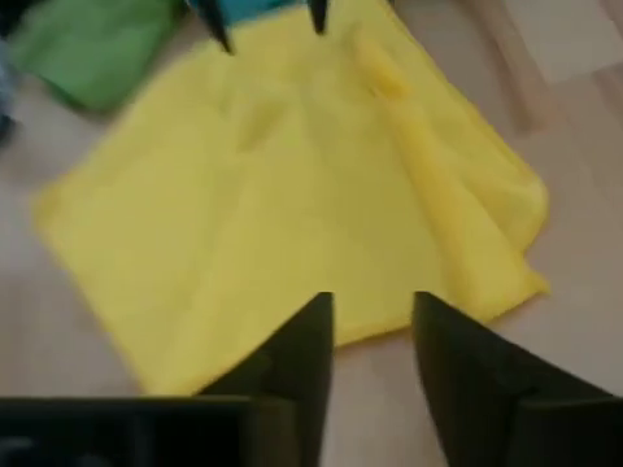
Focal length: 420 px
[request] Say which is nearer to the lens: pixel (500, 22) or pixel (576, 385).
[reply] Looks like pixel (576, 385).
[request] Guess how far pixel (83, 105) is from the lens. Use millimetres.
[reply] Roughly 346 millimeters from the viewpoint.
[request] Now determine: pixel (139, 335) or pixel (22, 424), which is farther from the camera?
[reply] That's pixel (139, 335).
